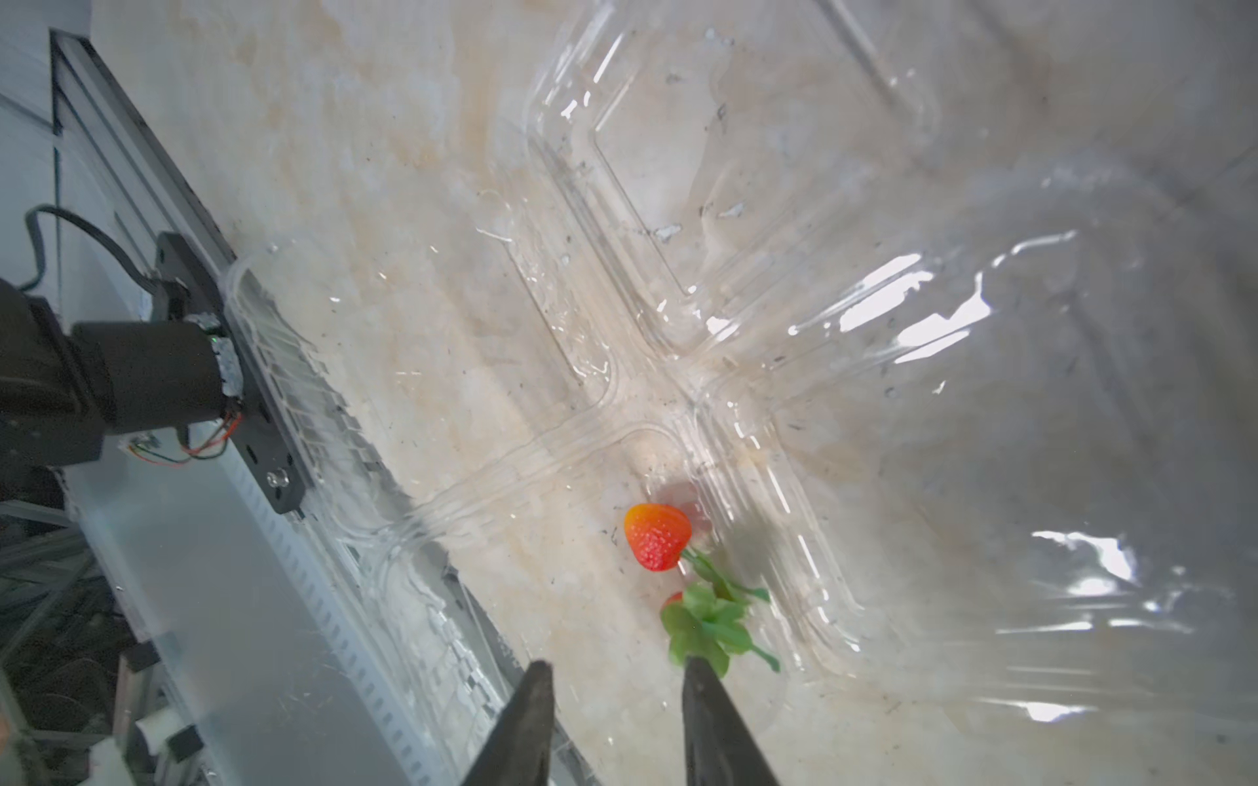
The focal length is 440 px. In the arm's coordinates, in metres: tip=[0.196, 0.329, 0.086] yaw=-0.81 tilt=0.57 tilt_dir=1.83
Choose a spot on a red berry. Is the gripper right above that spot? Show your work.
Red berry: pixel (656, 536)
Going straight down, the gripper lands at: (724, 525)
Offset right in the image ~ -0.018 m
Offset up in the image ~ 0.000 m
Image right, in the arm's axes = (cos(yaw), sin(yaw)) = (cos(-0.81), sin(-0.81)) = (0.689, -0.724)
Image up, in the arm's axes = (-sin(yaw), cos(yaw)) = (0.724, 0.689)
Move = offset right * image right + offset up * image up = -0.018 * (0.689, -0.724) + 0.000 * (0.724, 0.689) = (-0.012, 0.013) m
New position = tip + move = (0.196, 0.329) + (-0.012, 0.013) = (0.184, 0.342) m
Length of the move = sqrt((-0.012)**2 + 0.013**2) = 0.018 m
Lined up (within 0.02 m)? 0.018 < 0.02, so yes
